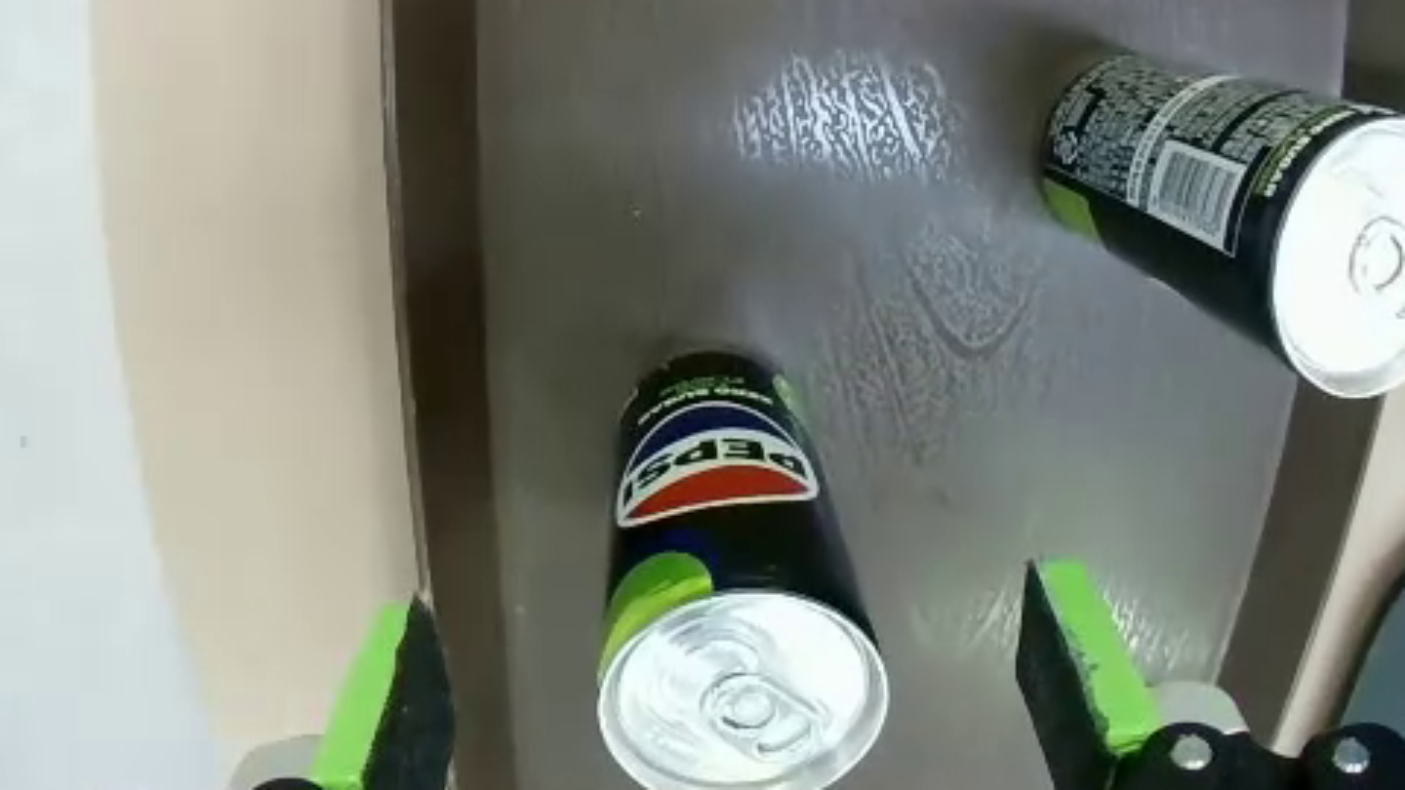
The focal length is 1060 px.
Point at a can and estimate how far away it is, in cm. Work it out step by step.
Location: (742, 683)
Opposite edges: (610, 580), (853, 580)
Span in the image = 853 - 610 = 243 px
Real span ~ 4.5 cm
Depth = focal length * real span / span in the image = 1060 * 4.5 / 243 = 19.6 cm
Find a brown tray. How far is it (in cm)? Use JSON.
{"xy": [724, 30], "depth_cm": 26.0}
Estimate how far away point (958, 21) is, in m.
0.262
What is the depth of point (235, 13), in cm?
25.2
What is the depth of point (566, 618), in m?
0.309
